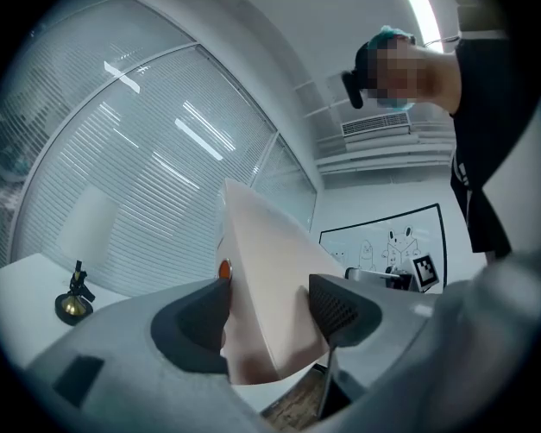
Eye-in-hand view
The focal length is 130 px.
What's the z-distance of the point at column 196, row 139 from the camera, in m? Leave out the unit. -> 0.62
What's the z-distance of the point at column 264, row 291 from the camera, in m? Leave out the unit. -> 0.08
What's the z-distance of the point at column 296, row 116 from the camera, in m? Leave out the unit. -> 1.44
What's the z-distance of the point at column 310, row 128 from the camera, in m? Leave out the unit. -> 1.75
